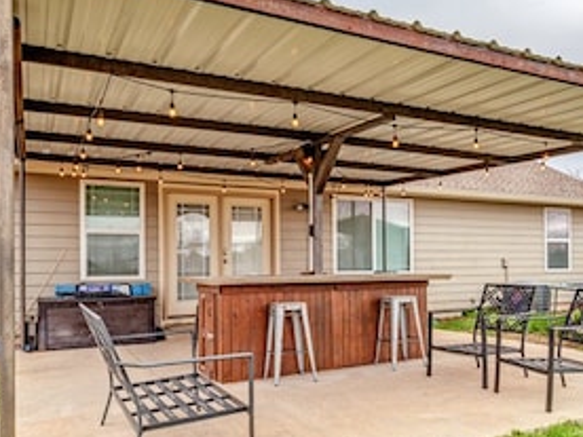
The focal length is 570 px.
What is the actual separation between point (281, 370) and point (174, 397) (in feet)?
6.60

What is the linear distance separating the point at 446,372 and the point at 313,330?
140 cm

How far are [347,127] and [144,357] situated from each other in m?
3.50

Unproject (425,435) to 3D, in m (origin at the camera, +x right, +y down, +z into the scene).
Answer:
(0.89, 1.44, 3.58)

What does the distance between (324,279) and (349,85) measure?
1.93m

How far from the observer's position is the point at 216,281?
518 centimetres

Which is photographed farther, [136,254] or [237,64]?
[136,254]

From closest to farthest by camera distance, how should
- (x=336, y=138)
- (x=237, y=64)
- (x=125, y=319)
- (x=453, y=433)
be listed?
1. (x=453, y=433)
2. (x=237, y=64)
3. (x=336, y=138)
4. (x=125, y=319)

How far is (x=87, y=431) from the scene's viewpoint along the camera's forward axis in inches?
154

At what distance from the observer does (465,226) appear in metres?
10.9

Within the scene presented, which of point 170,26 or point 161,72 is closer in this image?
point 170,26

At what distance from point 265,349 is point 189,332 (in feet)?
10.9

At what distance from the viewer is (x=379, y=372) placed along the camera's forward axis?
5545 millimetres

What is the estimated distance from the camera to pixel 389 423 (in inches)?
152

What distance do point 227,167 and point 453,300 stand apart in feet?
16.5

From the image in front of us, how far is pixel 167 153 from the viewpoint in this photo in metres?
7.88

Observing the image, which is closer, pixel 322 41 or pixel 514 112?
pixel 322 41

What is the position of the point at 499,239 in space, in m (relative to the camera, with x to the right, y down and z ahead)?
(4.29, 0.44, 11.23)

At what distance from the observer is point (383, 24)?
352 centimetres

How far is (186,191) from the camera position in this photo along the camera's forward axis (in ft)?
29.6

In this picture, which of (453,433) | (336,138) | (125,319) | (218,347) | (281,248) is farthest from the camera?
(281,248)

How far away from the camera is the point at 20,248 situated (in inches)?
302

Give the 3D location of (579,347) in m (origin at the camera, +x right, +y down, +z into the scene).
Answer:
(3.85, 1.71, 7.06)
